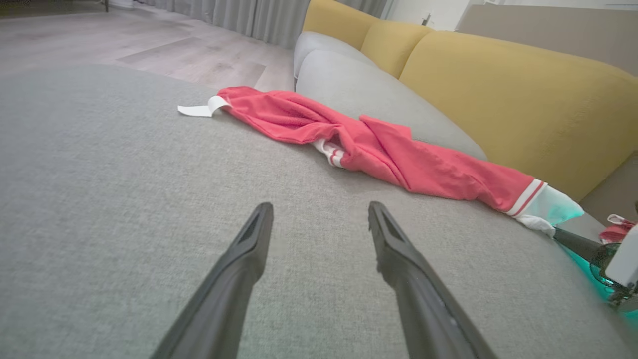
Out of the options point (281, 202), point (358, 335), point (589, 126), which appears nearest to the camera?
point (358, 335)

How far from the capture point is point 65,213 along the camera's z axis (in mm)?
143

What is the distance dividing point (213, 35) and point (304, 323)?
3.053 m

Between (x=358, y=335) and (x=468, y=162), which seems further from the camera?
(x=468, y=162)

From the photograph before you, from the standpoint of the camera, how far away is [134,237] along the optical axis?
14.6cm

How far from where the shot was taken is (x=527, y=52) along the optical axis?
0.766 m

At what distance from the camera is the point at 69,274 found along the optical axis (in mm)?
121

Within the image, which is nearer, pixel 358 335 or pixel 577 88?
pixel 358 335

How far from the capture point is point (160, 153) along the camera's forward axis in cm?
20.7

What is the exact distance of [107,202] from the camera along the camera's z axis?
0.157m

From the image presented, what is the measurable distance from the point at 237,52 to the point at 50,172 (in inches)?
97.56

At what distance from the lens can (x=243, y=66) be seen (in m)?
1.914

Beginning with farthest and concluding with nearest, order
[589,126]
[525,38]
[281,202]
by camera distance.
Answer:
[525,38], [589,126], [281,202]

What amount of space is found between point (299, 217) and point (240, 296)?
0.411ft

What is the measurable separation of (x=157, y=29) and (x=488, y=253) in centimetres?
272.5

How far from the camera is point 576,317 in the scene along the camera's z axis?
0.210 metres

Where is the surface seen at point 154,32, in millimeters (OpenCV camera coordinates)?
(-1314, -1266, 1885)

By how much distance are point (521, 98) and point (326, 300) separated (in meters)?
0.905

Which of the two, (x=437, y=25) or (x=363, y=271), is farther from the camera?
(x=437, y=25)

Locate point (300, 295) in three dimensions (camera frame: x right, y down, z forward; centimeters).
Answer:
(-1.2, 6.5, 15.1)

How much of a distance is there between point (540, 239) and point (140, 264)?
1.305ft

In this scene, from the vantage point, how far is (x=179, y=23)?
2464mm

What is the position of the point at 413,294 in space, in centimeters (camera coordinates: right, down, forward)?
(2.7, 2.9, 6.8)
